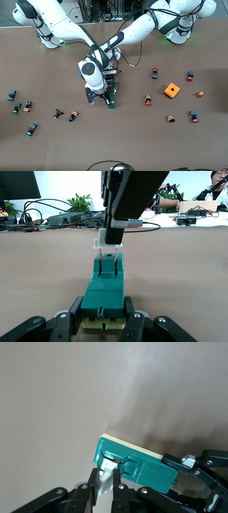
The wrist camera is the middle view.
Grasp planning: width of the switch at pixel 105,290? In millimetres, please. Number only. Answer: 43
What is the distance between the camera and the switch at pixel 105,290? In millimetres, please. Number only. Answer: 153
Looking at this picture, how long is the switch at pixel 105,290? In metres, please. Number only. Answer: 0.089
